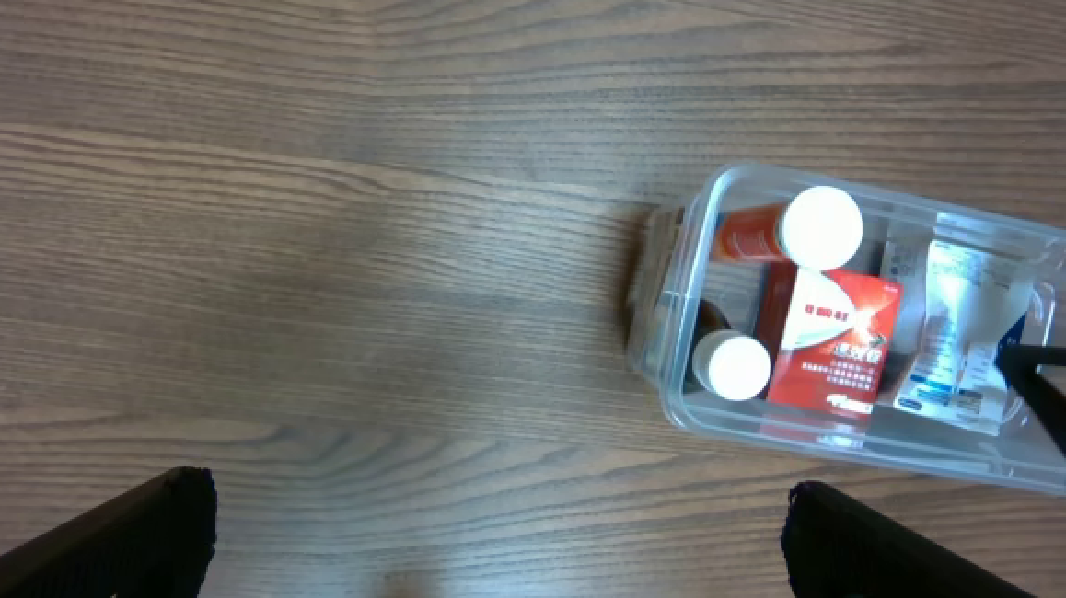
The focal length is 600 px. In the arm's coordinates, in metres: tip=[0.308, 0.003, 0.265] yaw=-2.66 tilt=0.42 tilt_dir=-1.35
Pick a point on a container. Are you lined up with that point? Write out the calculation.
Container: pixel (750, 181)
Spot straight below the gripper: (443, 322)
Error right in the image ~ 0.140 m
Error up in the image ~ 0.077 m
Image right, in the arm's axes = (cos(yaw), sin(yaw)) = (cos(-2.66), sin(-2.66)) = (-0.886, -0.463)
Image up, in the arm's axes = (-sin(yaw), cos(yaw)) = (0.463, -0.886)
Move = error right * image right + error up * image up = 0.140 * (-0.886, -0.463) + 0.077 * (0.463, -0.886) = (-0.088, -0.133) m
Goal = tip + move = (0.308, 0.003) + (-0.088, -0.133) = (0.220, -0.130) m
Distance to move = sqrt((-0.088)**2 + (-0.133)**2) = 0.159 m
Lined up (within 0.02 m)? 0.159 >= 0.02, so no
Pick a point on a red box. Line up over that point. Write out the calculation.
Red box: pixel (829, 310)
Spot straight below the gripper: (443, 322)
Error right in the image ~ 0.226 m
Error up in the image ~ 0.012 m
Image right, in the arm's axes = (cos(yaw), sin(yaw)) = (cos(-2.66), sin(-2.66)) = (-0.886, -0.463)
Image up, in the arm's axes = (-sin(yaw), cos(yaw)) = (0.463, -0.886)
Move = error right * image right + error up * image up = 0.226 * (-0.886, -0.463) + 0.012 * (0.463, -0.886) = (-0.195, -0.115) m
Goal = tip + move = (0.308, 0.003) + (-0.195, -0.115) = (0.113, -0.112) m
Distance to move = sqrt((-0.195)**2 + (-0.115)**2) = 0.226 m
Lined up to begin with (within 0.02 m)? 0.226 >= 0.02, so no
